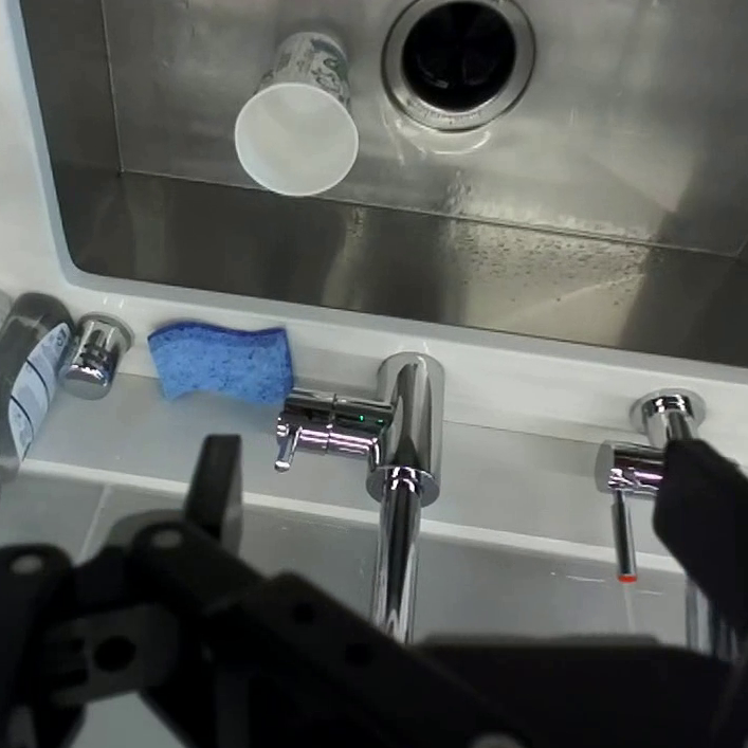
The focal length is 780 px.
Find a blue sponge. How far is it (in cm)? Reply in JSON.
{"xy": [220, 361], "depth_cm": 61.5}
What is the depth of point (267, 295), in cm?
63.9
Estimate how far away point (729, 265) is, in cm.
69.7
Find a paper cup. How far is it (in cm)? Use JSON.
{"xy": [302, 116], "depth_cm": 55.4}
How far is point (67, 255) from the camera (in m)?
0.595
